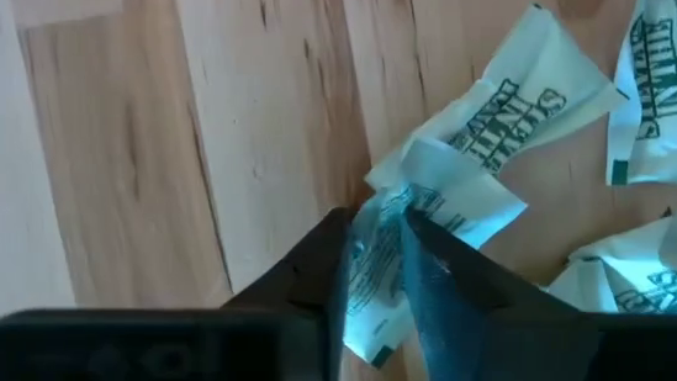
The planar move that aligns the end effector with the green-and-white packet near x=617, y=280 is 6.1 centimetres to the right and 0.8 centimetres down.
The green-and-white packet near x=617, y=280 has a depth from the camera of 10.3 centimetres.
